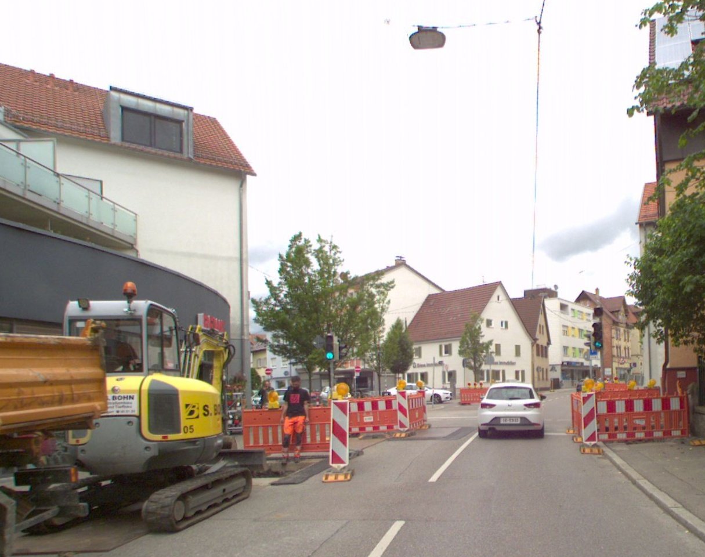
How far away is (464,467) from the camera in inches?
362

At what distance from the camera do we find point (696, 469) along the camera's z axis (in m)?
7.58

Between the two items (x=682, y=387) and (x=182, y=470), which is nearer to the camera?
(x=182, y=470)

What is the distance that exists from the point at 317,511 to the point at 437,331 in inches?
1918

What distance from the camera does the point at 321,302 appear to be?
86.5 feet

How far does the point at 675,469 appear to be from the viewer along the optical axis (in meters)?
7.74

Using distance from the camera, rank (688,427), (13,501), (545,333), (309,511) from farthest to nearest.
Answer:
(545,333), (688,427), (309,511), (13,501)

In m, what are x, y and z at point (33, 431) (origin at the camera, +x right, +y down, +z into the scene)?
(-2.31, 1.16, 4.60)

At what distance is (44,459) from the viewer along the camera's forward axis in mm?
4528

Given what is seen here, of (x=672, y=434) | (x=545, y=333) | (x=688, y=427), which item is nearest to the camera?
(x=672, y=434)

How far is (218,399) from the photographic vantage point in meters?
7.41

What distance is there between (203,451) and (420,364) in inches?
1924

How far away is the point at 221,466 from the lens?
8.24 metres

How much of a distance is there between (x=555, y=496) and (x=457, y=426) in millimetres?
11273

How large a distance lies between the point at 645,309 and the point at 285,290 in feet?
58.2

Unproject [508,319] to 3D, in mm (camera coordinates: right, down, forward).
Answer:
(15361, 3805, 53513)

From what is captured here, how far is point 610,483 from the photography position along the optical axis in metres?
7.36

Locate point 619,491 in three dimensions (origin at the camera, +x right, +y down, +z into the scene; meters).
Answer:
(3.61, 2.81, 6.81)

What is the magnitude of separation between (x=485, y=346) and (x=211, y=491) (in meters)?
41.1

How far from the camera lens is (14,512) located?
4168mm

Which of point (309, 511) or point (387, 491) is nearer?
point (309, 511)

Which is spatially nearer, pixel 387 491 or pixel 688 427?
pixel 387 491

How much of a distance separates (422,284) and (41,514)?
57.9m
